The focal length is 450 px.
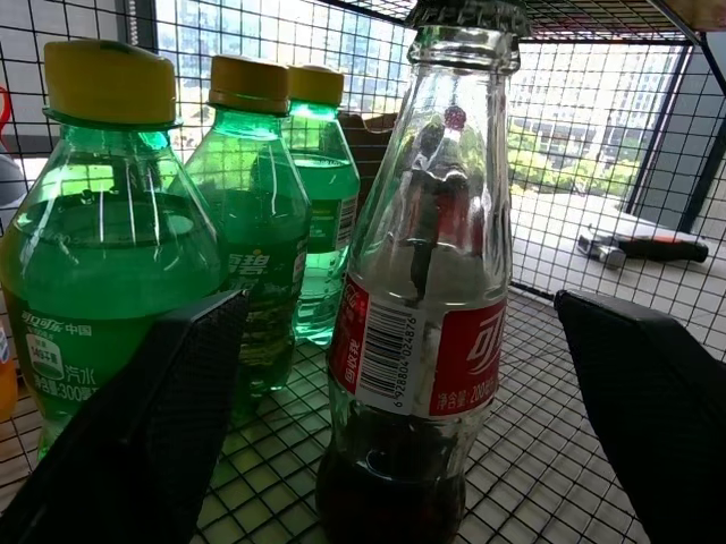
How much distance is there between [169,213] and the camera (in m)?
0.129

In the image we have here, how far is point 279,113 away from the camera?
0.597 feet

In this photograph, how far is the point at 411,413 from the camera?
131 mm

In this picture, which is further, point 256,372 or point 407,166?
point 256,372

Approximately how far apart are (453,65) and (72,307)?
4.65 inches

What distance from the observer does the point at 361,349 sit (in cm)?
13.1

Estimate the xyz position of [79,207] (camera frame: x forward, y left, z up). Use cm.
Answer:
(11.6, 7.4, 1.7)

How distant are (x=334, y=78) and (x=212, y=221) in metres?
0.128

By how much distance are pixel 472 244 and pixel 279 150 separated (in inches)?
4.05

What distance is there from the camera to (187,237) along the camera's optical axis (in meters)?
0.132

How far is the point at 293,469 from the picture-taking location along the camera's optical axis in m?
0.193

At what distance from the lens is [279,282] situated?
19.3 cm

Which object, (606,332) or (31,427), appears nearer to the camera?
(606,332)

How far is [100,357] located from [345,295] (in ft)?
0.233

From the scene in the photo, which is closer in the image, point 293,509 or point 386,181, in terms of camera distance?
point 386,181

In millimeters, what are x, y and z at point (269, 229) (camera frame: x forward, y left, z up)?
(183, 39, 17)

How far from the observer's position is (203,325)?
77 millimetres

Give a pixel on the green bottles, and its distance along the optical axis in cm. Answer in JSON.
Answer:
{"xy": [170, 215], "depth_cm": 12.9}
